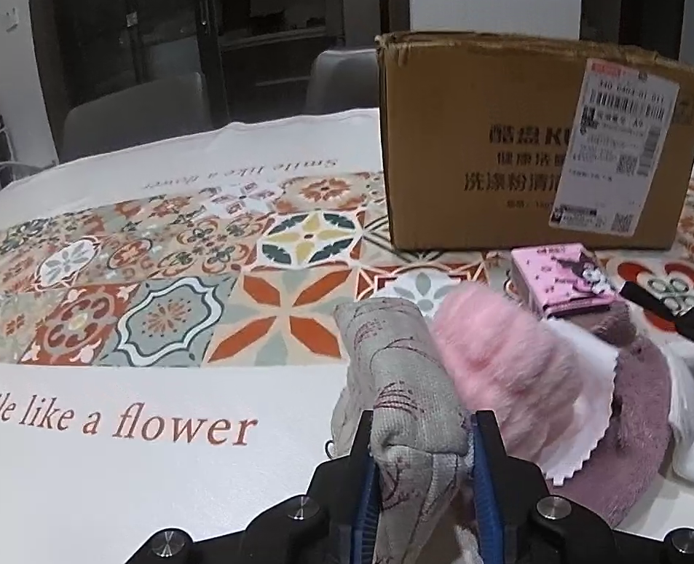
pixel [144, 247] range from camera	0.399 m.
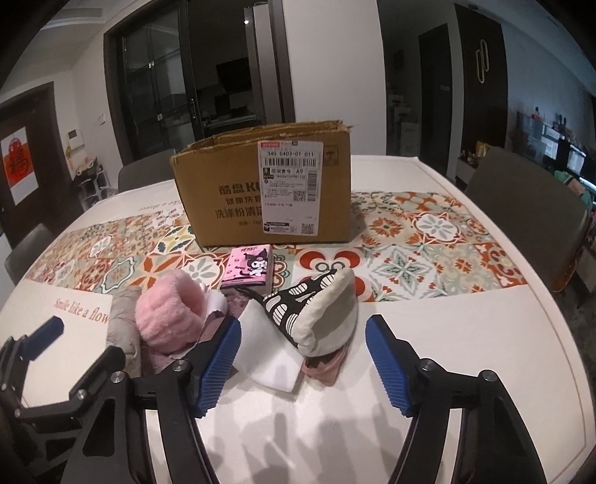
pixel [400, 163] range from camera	0.605 m.
